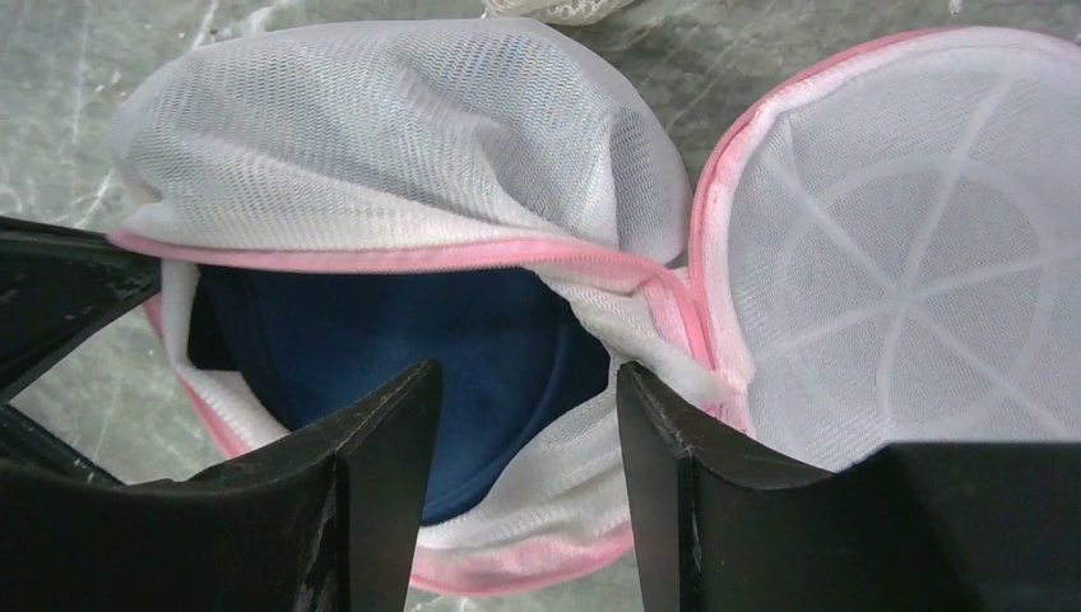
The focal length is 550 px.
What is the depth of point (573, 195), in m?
0.141
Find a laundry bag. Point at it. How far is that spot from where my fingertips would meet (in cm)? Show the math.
Where the fingertips would meet: at (529, 373), depth ≈ 14.9 cm
Laundry bag: at (407, 188), depth ≈ 13.8 cm
Ahead = object depth - fingertip depth = 13.8 - 14.9 = -1.1 cm
Right of the fingertips ≈ -3.0 cm
Down from the fingertips ≈ -4.8 cm
Distance = sqrt(ahead^2 + right^2 + down^2) = sqrt((-1.1)^2 + (-3.0)^2 + (-4.8)^2) = 5.8 cm
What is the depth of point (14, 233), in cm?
15.5
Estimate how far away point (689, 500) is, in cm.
7.4
